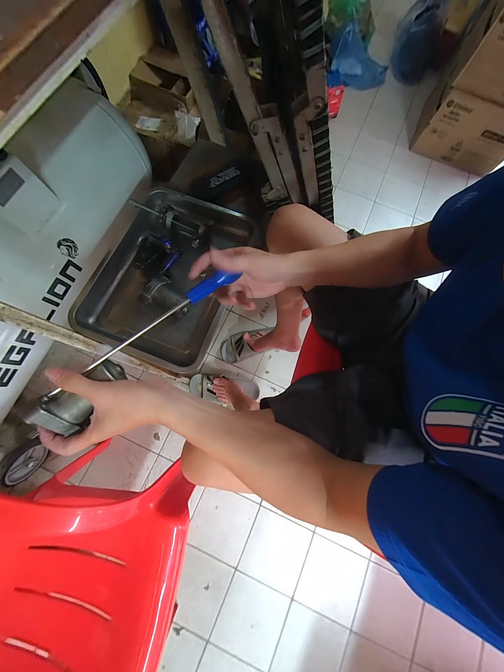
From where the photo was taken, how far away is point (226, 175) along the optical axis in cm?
57.9

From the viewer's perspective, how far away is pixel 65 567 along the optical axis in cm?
44.0

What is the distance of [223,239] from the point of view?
0.56 m

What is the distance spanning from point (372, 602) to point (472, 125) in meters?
1.82

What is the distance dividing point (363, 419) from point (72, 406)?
0.40m

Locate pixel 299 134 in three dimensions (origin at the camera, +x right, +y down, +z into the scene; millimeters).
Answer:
(74, -317, 356)

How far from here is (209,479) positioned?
314 millimetres

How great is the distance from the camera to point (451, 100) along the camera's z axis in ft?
2.96

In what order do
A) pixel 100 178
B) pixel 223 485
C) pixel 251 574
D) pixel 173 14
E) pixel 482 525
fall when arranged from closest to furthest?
pixel 482 525 → pixel 223 485 → pixel 173 14 → pixel 100 178 → pixel 251 574

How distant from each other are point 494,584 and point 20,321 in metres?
0.58

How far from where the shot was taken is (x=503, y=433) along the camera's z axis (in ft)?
0.56

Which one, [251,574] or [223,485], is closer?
[223,485]

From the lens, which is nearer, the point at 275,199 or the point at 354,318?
the point at 354,318

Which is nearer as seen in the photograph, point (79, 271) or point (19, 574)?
point (19, 574)

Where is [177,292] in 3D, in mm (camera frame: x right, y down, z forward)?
(-159, -93, 487)

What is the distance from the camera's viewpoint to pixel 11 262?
0.52 meters

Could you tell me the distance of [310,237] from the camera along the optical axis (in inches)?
16.63

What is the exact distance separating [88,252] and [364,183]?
122.9 centimetres

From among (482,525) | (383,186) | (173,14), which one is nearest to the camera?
(482,525)

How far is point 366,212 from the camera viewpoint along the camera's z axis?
1.07m

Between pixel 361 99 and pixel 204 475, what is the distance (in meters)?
1.75

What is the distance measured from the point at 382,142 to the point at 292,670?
209.9 cm

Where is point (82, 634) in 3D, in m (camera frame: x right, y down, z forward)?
(-0.306, 0.541, 0.410)
